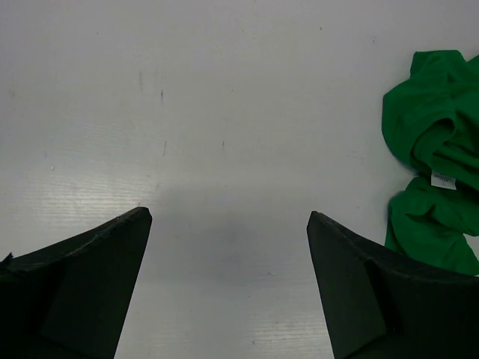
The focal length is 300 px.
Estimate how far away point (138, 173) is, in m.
0.305
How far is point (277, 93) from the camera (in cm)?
35.2
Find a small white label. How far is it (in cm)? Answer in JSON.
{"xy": [443, 180], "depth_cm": 36.1}
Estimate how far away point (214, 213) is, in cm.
32.1
